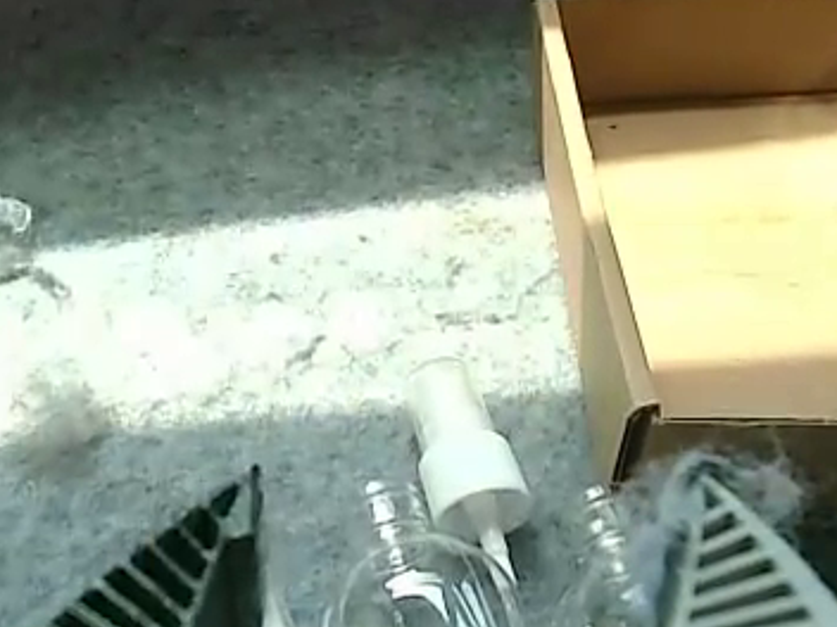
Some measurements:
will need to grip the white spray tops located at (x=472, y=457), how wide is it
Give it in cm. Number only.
2.1
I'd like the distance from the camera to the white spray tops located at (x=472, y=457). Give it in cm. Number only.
23.7
